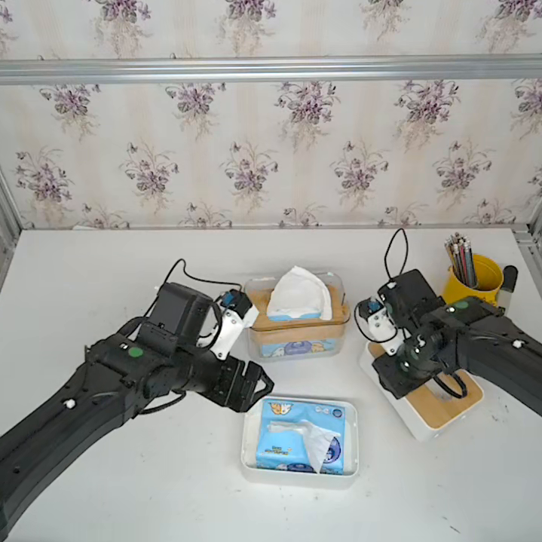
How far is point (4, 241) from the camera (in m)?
1.233
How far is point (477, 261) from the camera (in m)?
1.022
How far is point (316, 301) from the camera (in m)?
0.994
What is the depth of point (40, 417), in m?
0.500
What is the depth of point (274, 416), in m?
0.874
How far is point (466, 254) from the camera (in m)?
0.977
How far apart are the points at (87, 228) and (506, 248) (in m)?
0.936
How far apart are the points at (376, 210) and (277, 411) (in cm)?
56.4
